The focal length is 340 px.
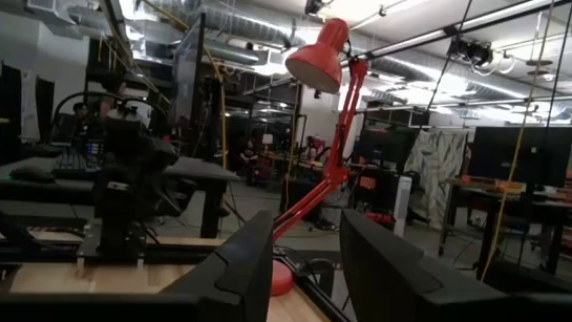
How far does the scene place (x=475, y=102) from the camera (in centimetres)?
330.8

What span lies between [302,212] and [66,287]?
423 millimetres

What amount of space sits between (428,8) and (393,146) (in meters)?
1.10

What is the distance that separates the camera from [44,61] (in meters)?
2.67

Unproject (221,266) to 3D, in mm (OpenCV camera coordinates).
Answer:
(-13, 22, 69)

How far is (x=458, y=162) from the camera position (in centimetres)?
261.0

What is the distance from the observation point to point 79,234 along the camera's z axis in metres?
0.72

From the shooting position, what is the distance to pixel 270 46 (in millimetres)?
3154

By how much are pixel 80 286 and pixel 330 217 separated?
9.090ft

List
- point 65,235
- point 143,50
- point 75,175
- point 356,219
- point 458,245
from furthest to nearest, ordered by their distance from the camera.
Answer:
point 143,50 > point 458,245 > point 75,175 > point 65,235 > point 356,219

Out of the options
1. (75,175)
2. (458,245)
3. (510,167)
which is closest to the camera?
(75,175)

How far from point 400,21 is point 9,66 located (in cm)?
303.6

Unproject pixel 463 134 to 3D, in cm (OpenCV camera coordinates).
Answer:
(133.8, -19.8, 262.6)

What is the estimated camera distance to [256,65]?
3456mm

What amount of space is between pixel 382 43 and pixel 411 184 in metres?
1.35

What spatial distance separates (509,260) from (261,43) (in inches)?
96.86

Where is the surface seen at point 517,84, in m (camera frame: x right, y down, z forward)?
(2.230, -0.737, 3.361)

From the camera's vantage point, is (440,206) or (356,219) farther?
(440,206)

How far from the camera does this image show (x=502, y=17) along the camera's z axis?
206.4cm

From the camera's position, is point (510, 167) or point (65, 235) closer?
point (65, 235)

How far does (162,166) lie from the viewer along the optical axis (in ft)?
1.95

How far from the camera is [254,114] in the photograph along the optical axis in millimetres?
3877

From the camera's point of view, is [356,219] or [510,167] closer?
[356,219]
